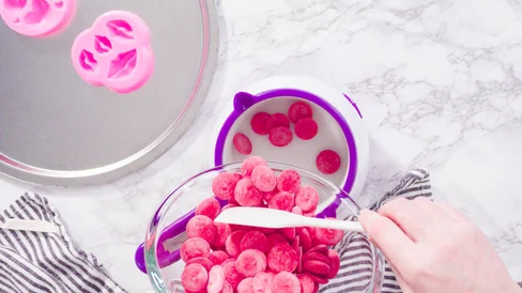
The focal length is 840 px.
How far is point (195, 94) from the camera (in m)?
0.872
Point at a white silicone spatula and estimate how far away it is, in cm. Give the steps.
Pixel: (280, 219)
Edges: (219, 214), (363, 227)
Apparent span = sqrt((363 - 219)^2 + (227 - 214)^2) = 145 px
Physical span: about 11.7 cm
Depth = focal length * physical span / apparent span = 840 * 11.7 / 145 = 67.8 cm
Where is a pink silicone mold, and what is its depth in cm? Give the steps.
Pixel: (114, 52)
Edges: (74, 66), (150, 41)
Apparent span = sqrt((150 - 74)^2 + (66 - 41)^2) = 80 px
Physical span: about 8.2 cm
Depth = focal length * physical span / apparent span = 840 * 8.2 / 80 = 86.1 cm
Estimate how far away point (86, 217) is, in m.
0.898
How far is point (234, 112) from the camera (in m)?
0.816
